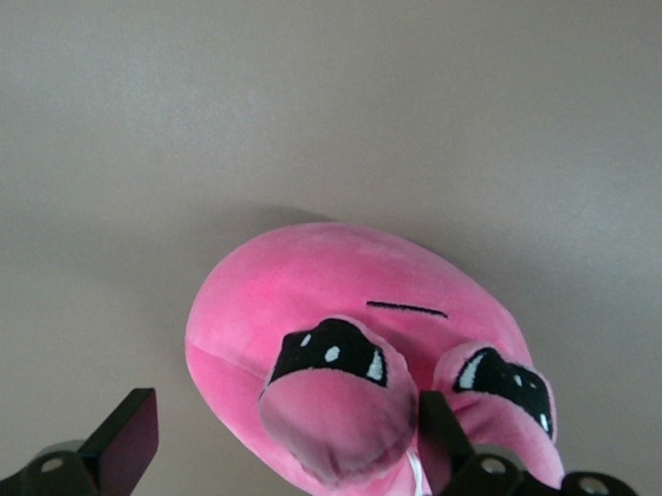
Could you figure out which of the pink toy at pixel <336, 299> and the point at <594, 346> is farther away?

The point at <594, 346>

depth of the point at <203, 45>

11.3 inches

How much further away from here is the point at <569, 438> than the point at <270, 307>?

5.4 inches

